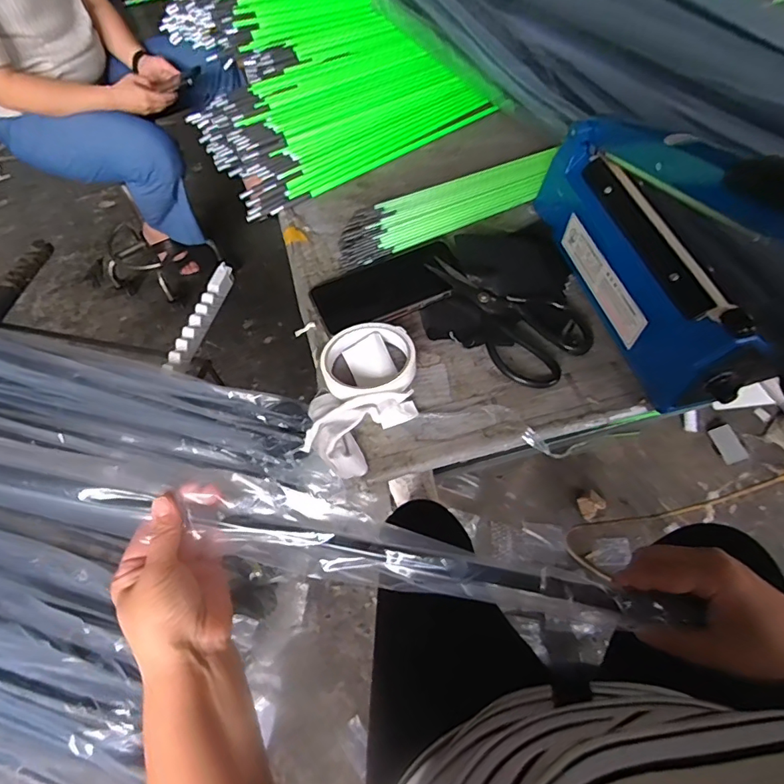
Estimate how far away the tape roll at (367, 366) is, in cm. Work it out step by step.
Edges: (318, 364), (417, 364)
Real size: about 9.3 cm
Size in the image = 417 - 318 = 99 px
Focal length: about 480 px
Distance = focal length * real size / size in the image = 480 * 9.3 / 99 = 45.1 cm
